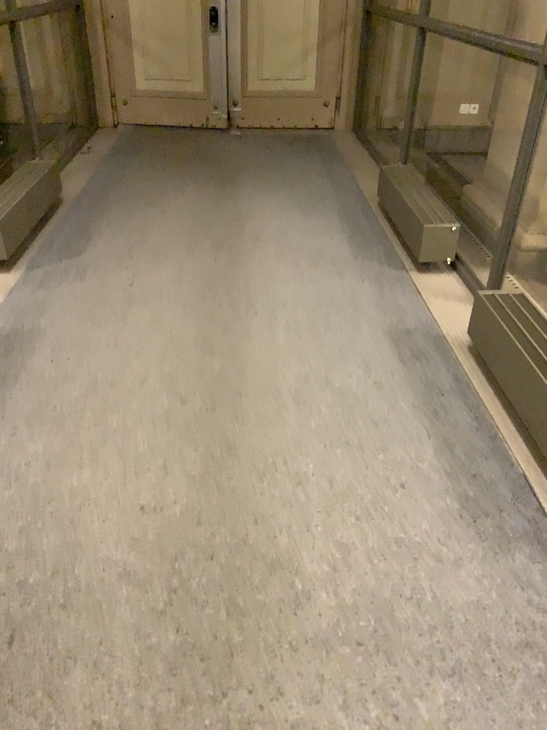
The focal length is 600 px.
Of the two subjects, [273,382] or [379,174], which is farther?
[379,174]

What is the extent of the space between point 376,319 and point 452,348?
0.40m

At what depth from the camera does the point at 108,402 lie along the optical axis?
2312 millimetres

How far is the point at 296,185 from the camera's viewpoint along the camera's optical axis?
186 inches

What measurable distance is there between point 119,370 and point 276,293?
0.99 metres

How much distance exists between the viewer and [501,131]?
368cm

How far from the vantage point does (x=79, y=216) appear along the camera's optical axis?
13.1ft

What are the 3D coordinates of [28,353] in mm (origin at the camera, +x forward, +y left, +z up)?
(2607, 1054, 15)

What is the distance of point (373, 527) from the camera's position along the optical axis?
182cm

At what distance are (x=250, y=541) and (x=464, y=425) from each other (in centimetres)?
96

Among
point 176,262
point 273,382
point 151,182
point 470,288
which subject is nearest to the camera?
point 273,382

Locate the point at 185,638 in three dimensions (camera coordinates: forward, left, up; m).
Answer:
(1.51, 0.22, -0.70)

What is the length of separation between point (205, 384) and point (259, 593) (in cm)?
98

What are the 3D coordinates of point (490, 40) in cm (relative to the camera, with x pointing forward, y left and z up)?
(300, -108, 158)

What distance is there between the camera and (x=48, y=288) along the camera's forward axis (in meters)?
3.13

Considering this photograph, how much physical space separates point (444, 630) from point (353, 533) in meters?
0.37

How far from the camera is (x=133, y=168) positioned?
4945mm

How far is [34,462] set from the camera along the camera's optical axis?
80.0 inches

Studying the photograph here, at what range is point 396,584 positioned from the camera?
5.42ft

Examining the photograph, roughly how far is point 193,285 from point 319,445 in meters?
1.39

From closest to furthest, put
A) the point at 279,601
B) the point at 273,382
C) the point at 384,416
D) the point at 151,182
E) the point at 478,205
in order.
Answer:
1. the point at 279,601
2. the point at 384,416
3. the point at 273,382
4. the point at 478,205
5. the point at 151,182

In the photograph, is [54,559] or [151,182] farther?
[151,182]

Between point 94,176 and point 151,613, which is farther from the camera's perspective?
point 94,176
